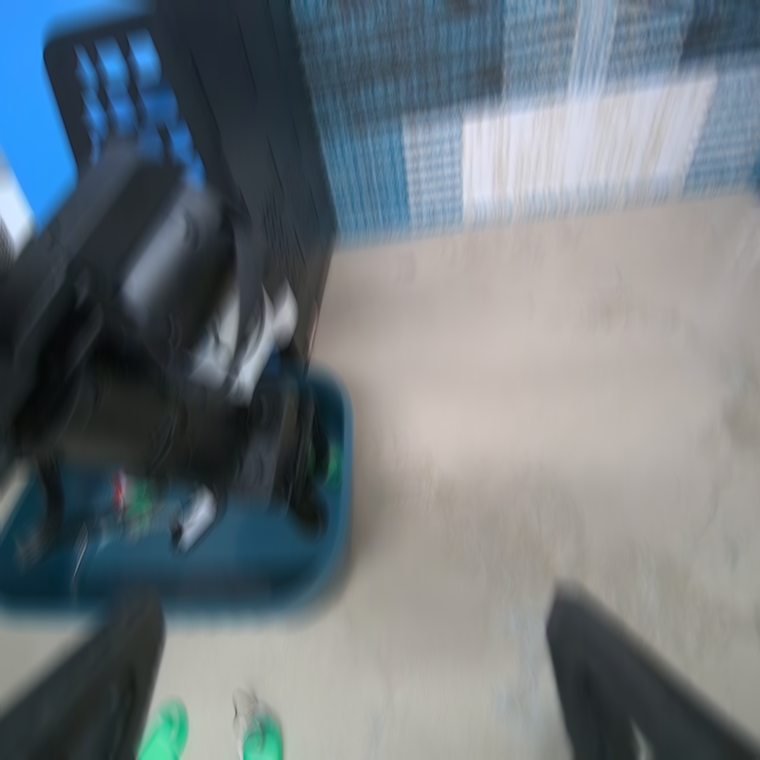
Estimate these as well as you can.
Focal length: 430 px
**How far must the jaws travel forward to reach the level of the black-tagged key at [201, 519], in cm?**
19

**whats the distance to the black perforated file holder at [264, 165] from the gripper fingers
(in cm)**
33

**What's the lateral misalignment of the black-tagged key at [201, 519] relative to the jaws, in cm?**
left 12

